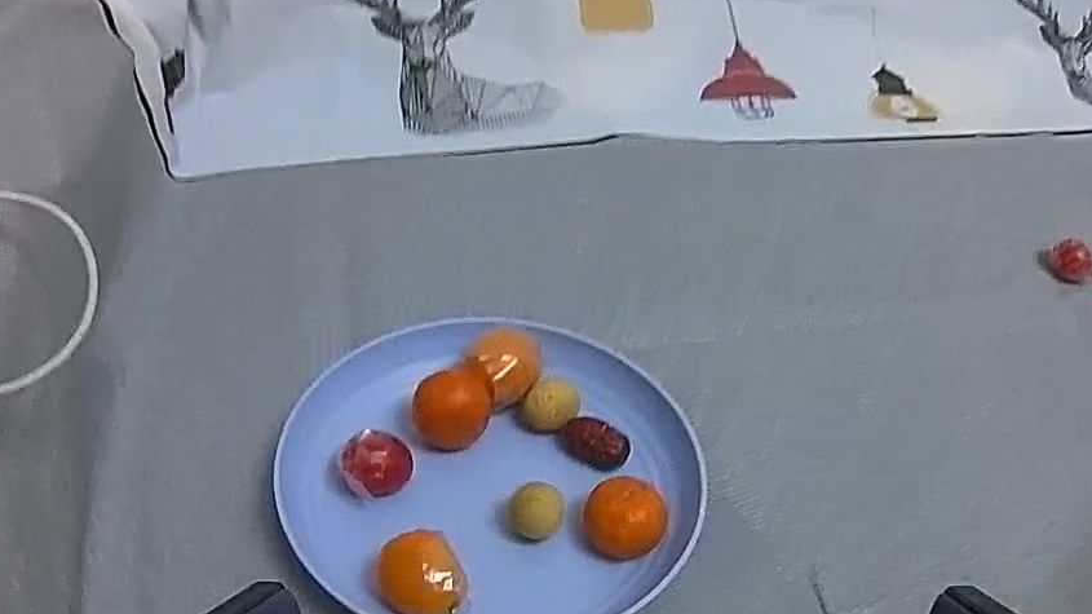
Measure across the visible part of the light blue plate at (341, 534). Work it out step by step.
Actual span ≈ 19.5 cm
Edges: (274, 486), (704, 486)
Apparent span = 704 - 274 = 430 px
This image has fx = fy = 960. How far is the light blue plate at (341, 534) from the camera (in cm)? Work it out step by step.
Depth = focal length × actual span / apparent span = 960 × 19.5 / 430 = 43.5 cm
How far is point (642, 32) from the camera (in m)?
0.735
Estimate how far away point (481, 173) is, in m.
0.639
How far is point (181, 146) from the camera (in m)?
0.611
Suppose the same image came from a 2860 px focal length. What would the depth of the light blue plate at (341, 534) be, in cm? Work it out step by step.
Depth = focal length × actual span / apparent span = 2860 × 19.5 / 430 = 129.7 cm
